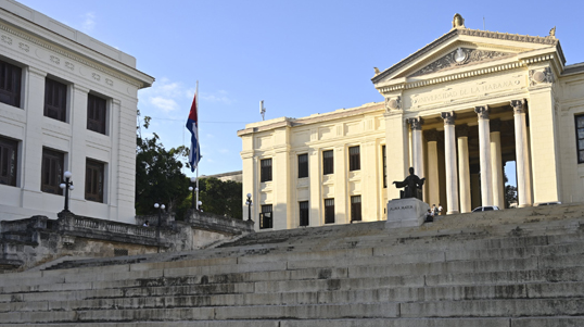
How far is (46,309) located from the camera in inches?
459

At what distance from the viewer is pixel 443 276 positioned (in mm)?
8711

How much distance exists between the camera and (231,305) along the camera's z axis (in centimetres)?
947

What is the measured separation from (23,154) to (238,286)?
23345mm

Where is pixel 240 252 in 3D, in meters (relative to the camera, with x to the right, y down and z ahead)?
(-1.45, 2.53, 18.29)

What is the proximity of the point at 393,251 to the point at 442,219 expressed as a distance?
36.4 feet

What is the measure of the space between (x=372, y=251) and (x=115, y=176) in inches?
1012

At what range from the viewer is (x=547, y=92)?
37192 millimetres

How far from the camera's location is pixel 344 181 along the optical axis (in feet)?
153

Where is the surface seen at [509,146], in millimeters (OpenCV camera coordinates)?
(15821, -1270, 46101)

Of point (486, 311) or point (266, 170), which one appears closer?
point (486, 311)

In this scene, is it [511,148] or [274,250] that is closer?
[274,250]

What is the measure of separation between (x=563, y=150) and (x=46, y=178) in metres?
29.7

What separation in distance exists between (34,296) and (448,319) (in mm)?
9021

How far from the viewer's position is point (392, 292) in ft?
26.8

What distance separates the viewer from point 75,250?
24271mm

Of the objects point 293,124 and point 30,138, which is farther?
point 293,124

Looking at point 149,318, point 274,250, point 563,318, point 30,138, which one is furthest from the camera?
point 30,138

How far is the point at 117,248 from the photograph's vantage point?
25.9 metres

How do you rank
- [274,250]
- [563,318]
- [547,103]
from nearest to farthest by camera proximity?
[563,318] → [274,250] → [547,103]

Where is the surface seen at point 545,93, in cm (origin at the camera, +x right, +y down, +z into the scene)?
(1489, -409, 3726)

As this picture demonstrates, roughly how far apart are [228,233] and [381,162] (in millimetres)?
18667

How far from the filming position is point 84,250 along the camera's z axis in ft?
80.6
